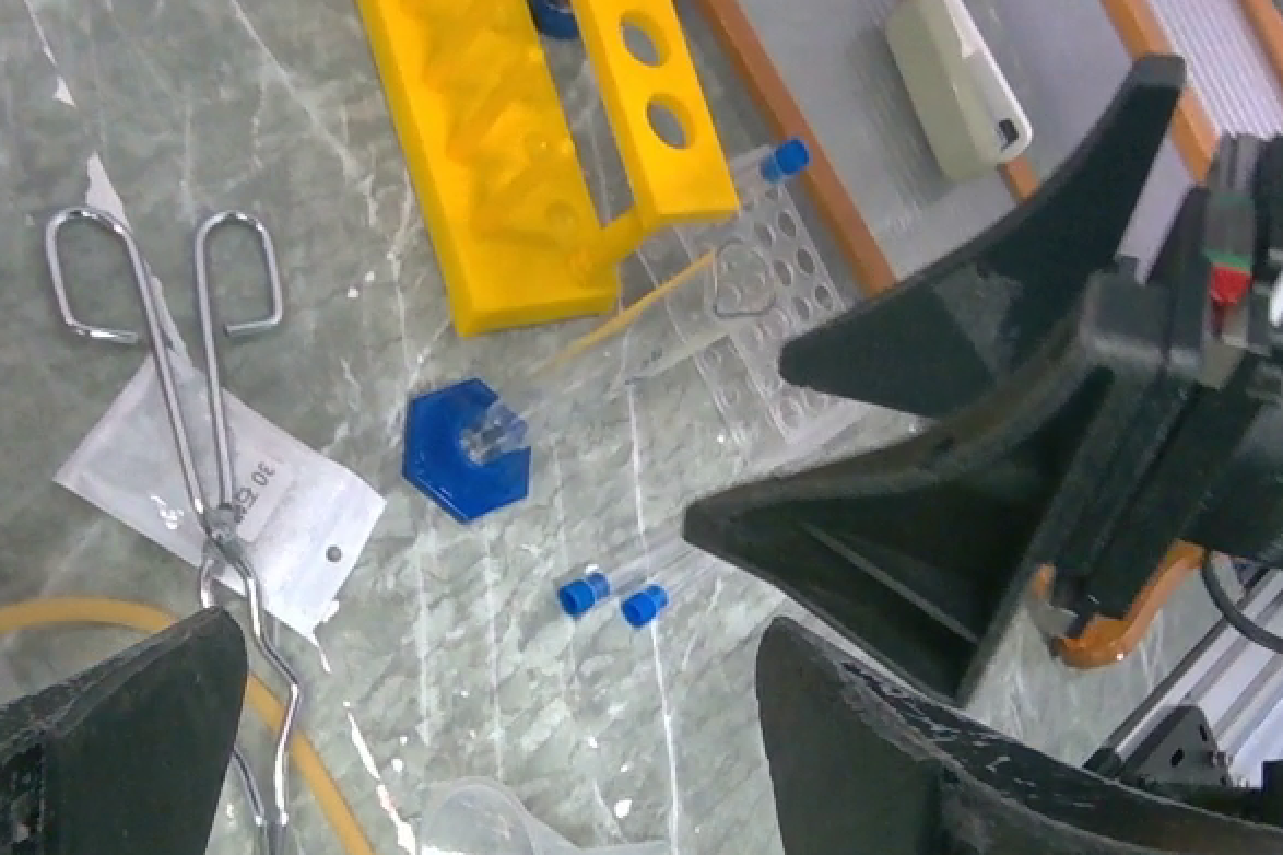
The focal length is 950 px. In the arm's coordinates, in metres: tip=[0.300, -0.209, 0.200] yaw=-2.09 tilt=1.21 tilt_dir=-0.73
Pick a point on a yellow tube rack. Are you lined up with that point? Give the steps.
Yellow tube rack: pixel (530, 123)
Going straight down, the gripper lands at: (240, 708)
Error right in the picture ≈ 0.090 m
Error up in the picture ≈ 0.240 m
Picture right, in the arm's axes = (cos(yaw), sin(yaw)) = (cos(-2.09), sin(-2.09)) = (-0.496, -0.868)
Picture up, in the arm's axes = (-sin(yaw), cos(yaw)) = (0.868, -0.496)
Move = error right * picture right + error up * picture up = 0.090 * (-0.496, -0.868) + 0.240 * (0.868, -0.496) = (0.164, -0.197) m
New position = tip + move = (0.300, -0.209) + (0.164, -0.197) = (0.464, -0.406) m
Distance to move = sqrt(0.164^2 + (-0.197)^2) = 0.256 m
Lined up (within 0.02 m)? 0.256 >= 0.02, so no
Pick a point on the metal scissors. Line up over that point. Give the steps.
Metal scissors: pixel (221, 523)
Going straight down, the gripper lands at: (240, 708)
Error right in the picture ≈ -0.013 m
Error up in the picture ≈ 0.061 m
Picture right, in the arm's axes = (cos(yaw), sin(yaw)) = (cos(-2.09), sin(-2.09)) = (-0.496, -0.868)
Picture up, in the arm's axes = (-sin(yaw), cos(yaw)) = (0.868, -0.496)
Move = error right * picture right + error up * picture up = -0.013 * (-0.496, -0.868) + 0.061 * (0.868, -0.496) = (0.059, -0.019) m
New position = tip + move = (0.300, -0.209) + (0.059, -0.019) = (0.359, -0.228) m
Distance to move = sqrt(0.059^2 + (-0.019)^2) = 0.062 m
Lined up before moving (within 0.02 m)? 0.062 >= 0.02, so no
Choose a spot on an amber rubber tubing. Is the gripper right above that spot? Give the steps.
Amber rubber tubing: pixel (49, 615)
Going straight down, the gripper lands at: (240, 708)
Error right in the picture ≈ -0.061 m
Error up in the picture ≈ 0.024 m
Picture right, in the arm's axes = (cos(yaw), sin(yaw)) = (cos(-2.09), sin(-2.09)) = (-0.496, -0.868)
Picture up, in the arm's axes = (-sin(yaw), cos(yaw)) = (0.868, -0.496)
Move = error right * picture right + error up * picture up = -0.061 * (-0.496, -0.868) + 0.024 * (0.868, -0.496) = (0.051, 0.041) m
New position = tip + move = (0.300, -0.209) + (0.051, 0.041) = (0.351, -0.168) m
Distance to move = sqrt(0.051^2 + 0.041^2) = 0.065 m
Lined up (within 0.02 m)? 0.065 >= 0.02, so no
